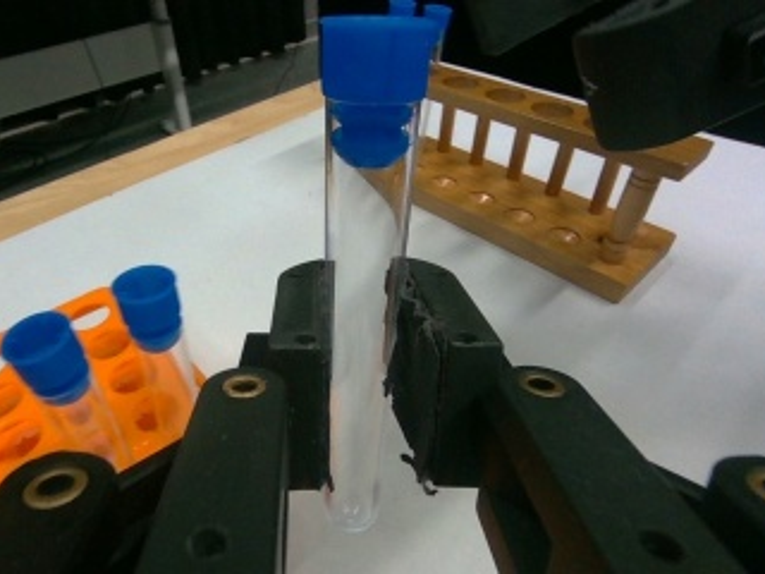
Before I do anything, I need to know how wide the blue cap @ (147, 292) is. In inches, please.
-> 0.5 inches
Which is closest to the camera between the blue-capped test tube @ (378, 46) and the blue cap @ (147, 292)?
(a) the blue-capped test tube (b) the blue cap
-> a
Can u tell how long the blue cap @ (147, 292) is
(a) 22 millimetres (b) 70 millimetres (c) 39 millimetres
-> a
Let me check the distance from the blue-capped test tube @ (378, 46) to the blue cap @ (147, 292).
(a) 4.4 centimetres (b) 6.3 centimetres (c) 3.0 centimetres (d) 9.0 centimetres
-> d
